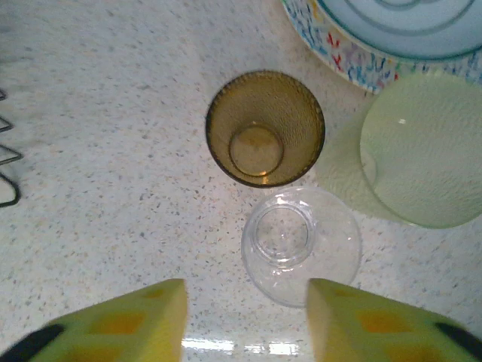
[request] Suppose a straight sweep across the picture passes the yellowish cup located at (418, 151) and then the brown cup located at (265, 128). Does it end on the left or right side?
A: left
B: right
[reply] A
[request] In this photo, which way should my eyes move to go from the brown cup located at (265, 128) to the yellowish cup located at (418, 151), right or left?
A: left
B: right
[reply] B
